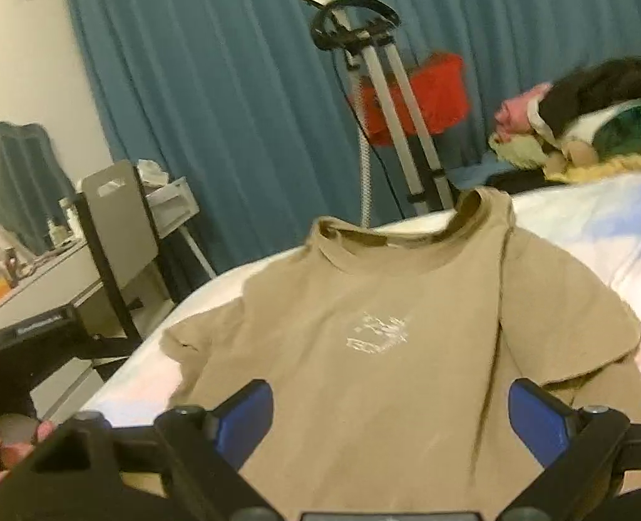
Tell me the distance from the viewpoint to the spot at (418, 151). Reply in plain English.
About 1230 mm.
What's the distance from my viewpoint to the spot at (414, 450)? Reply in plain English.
Its depth is about 292 mm.
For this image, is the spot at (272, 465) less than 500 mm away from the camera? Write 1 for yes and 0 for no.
1
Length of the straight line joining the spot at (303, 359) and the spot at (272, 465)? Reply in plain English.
It's about 120 mm.
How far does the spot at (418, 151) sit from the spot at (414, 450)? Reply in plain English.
Looks like 1051 mm.
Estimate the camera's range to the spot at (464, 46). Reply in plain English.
Maybe 1401 mm.
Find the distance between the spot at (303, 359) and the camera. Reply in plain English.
Somewhere near 427 mm.
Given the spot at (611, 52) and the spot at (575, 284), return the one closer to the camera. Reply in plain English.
That's the spot at (575, 284).
